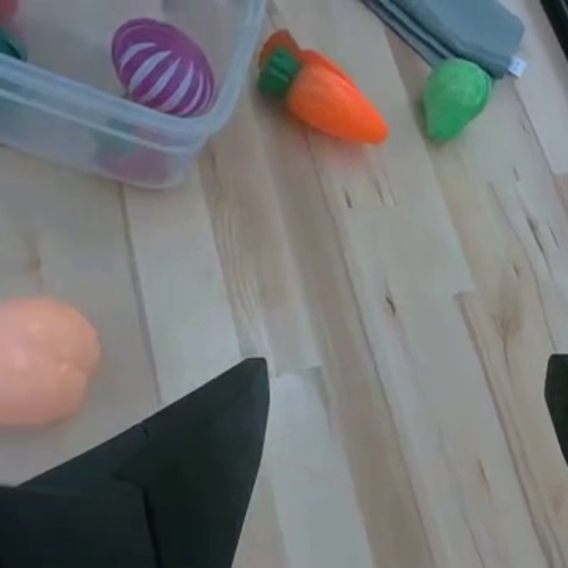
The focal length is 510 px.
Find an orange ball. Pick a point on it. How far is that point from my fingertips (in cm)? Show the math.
Where the fingertips would meet: pixel (409, 375), depth ≈ 10.9 cm
Orange ball: pixel (24, 362), depth ≈ 19.4 cm
Forward = object depth - fingertip depth = 19.4 - 10.9 = 8.5 cm
Right of the fingertips ≈ -13.9 cm
Down from the fingertips ≈ 1.0 cm
Total distance = sqrt(forward^2 + right^2 + down^2) = sqrt(8.5^2 + (-13.9)^2 + 1.0^2) = 16.3 cm
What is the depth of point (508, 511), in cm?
31.5
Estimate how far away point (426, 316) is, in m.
0.340
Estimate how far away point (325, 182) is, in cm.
34.3
